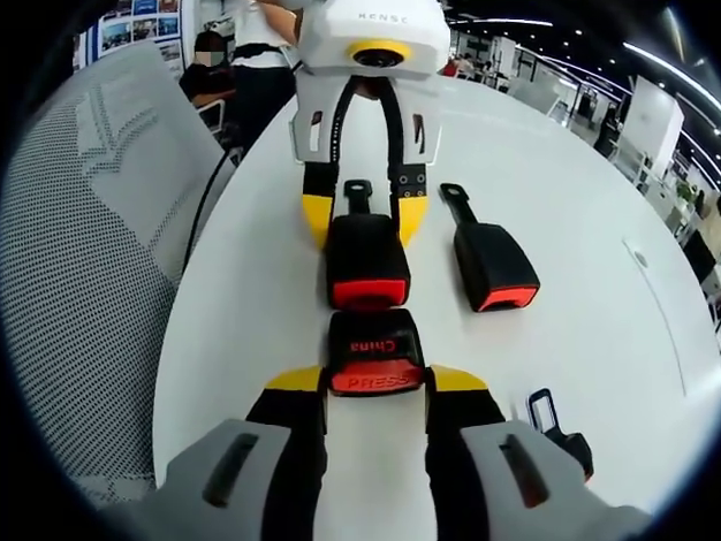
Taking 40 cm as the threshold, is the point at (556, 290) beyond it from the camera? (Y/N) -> N
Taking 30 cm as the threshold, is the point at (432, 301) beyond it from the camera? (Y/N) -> N
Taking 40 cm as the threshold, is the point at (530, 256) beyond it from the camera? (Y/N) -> N
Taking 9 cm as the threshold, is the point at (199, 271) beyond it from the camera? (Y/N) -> Y
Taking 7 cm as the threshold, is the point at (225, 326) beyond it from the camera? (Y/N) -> Y
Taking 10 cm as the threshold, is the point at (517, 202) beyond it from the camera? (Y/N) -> Y
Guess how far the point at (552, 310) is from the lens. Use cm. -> 15.8
